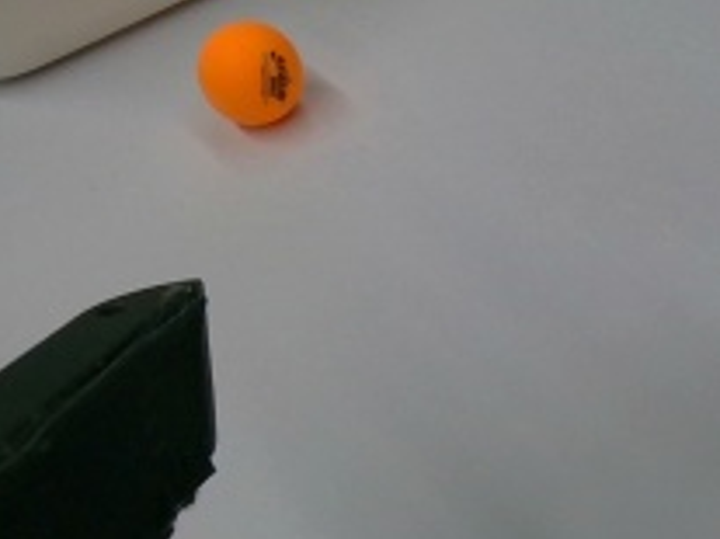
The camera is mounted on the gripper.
farther from viewpoint pixel column 568, row 318 vs the ball near column 252, row 71 ... The ball near column 252, row 71.
pixel column 412, row 272 distance from viewpoint ... 256 millimetres.
est. distance pixel column 71, row 26 to the ball near column 252, row 71 ... 115 millimetres.
depth reading for pixel column 12, row 519 ... 57 millimetres.
estimated depth of pixel column 19, row 300 ... 284 millimetres.
farther item, pixel column 71, row 26 vs pixel column 353, row 262 ... Pixel column 71, row 26.
